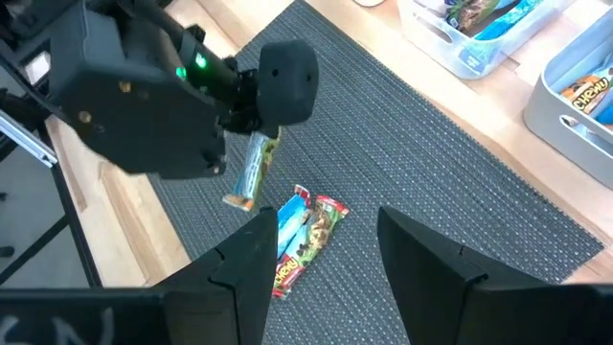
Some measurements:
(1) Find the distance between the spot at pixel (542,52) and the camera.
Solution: Looks like 13.5 inches.
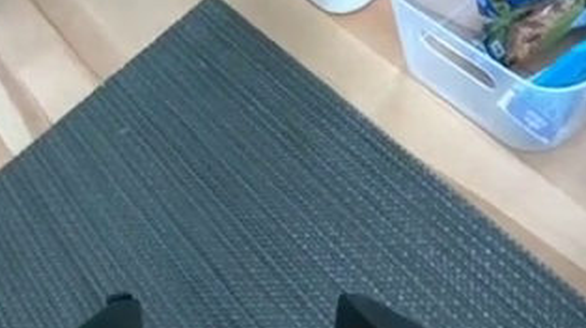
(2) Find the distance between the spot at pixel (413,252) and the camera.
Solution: Looks like 15.3 inches.
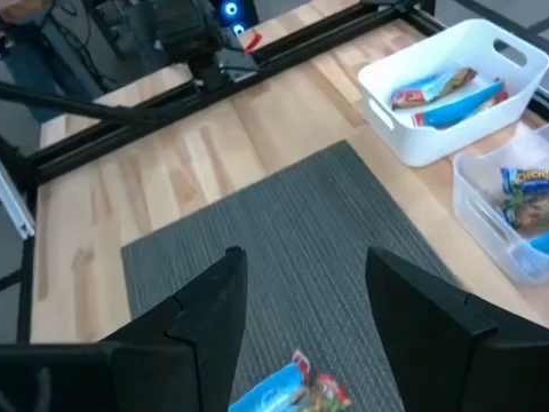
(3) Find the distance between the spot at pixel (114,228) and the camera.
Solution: Looks like 21.7 inches.
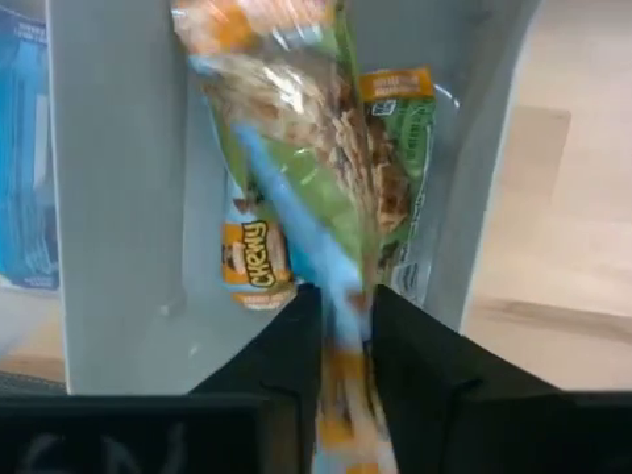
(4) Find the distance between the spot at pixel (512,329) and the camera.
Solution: Looks like 8.2 inches.
